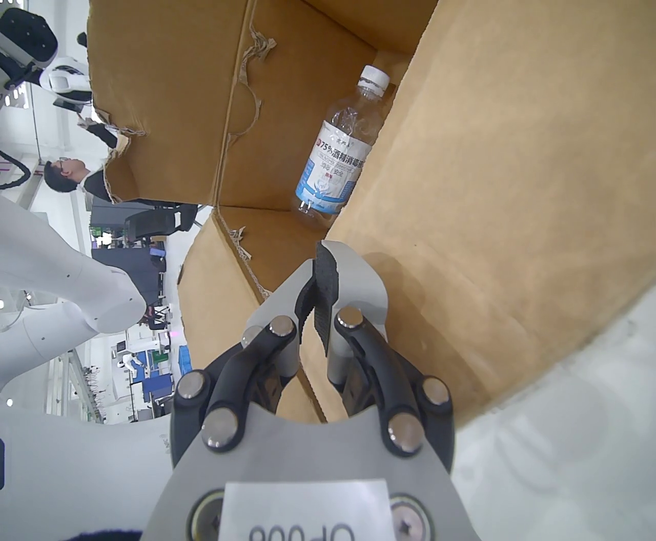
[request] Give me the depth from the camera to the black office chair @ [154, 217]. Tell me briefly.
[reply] 156.9 cm or so.
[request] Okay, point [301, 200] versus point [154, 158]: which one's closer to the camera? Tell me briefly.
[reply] point [154, 158]
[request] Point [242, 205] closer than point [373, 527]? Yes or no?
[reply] No
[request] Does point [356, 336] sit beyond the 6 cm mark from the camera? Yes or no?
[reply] Yes
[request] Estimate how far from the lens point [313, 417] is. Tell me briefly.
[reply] Somewhere near 14.4 cm.
